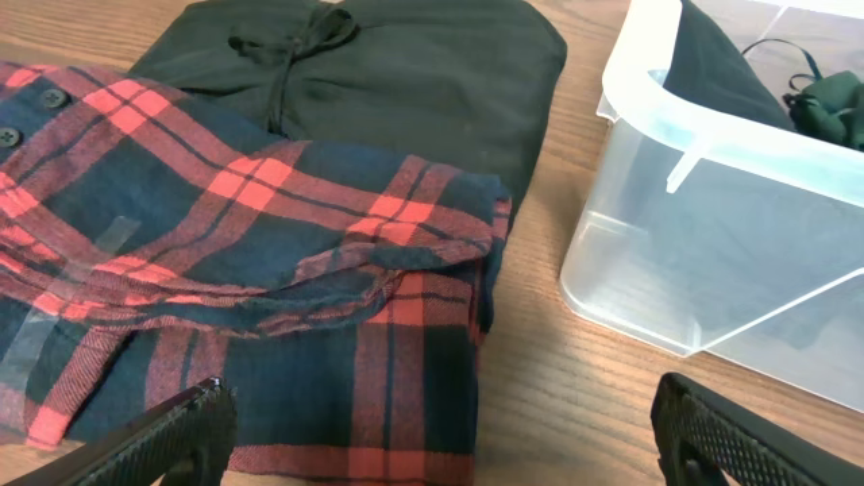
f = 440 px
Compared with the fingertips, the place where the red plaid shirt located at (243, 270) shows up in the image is higher.
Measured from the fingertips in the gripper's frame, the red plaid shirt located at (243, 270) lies 8.4 cm left, 2.4 cm down and 9.8 cm forward.
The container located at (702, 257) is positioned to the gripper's right.
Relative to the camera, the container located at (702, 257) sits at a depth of 16.2 cm.
